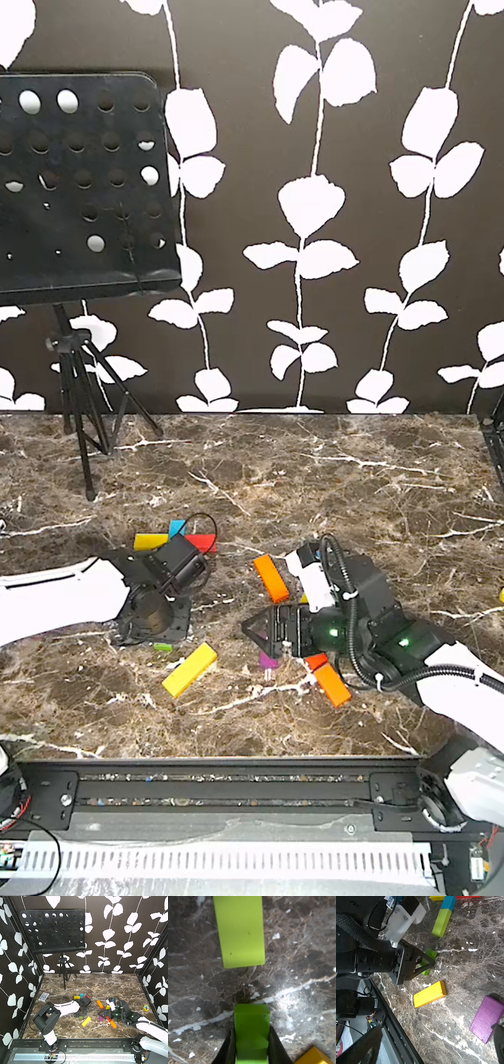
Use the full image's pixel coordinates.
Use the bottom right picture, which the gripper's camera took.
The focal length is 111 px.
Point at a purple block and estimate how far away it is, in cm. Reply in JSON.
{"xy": [487, 1018], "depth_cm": 16.1}
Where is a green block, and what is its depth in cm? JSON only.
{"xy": [430, 953], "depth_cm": 26.8}
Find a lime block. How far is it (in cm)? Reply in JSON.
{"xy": [441, 923], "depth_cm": 26.5}
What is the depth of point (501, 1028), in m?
0.084
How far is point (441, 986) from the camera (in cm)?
22.9
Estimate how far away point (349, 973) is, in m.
0.183
